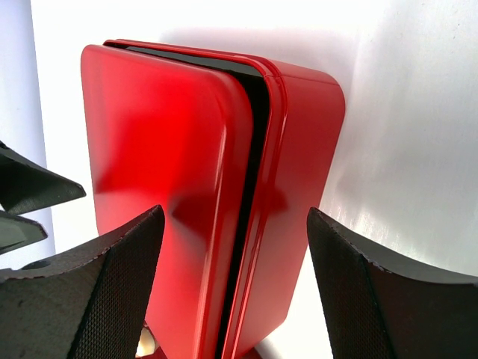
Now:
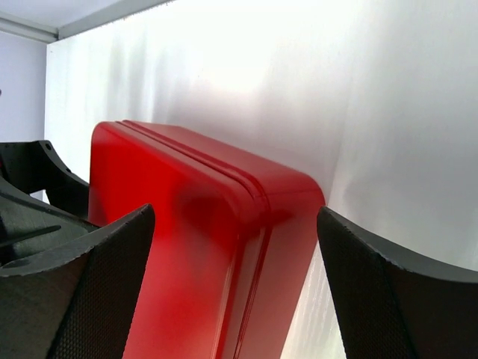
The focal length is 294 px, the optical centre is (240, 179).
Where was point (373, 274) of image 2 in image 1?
on the gripper
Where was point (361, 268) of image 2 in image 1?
on the gripper
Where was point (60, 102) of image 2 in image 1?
[51, 53]
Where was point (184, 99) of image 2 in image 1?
[183, 13]
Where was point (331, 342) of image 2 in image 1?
hidden
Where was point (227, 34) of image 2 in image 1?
out of view
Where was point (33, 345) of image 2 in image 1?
on the gripper
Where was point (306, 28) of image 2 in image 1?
out of view
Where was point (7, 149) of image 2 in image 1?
out of view
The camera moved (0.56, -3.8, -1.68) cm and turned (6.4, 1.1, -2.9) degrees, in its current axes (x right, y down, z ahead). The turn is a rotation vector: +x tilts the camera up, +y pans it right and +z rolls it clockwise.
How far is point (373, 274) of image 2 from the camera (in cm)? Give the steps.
In image 1: it moves with the camera, so can't triangulate
Depth ≈ 8.8 cm
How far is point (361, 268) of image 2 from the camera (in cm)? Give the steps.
In image 1: it moves with the camera, so can't triangulate
Depth ≈ 9.7 cm
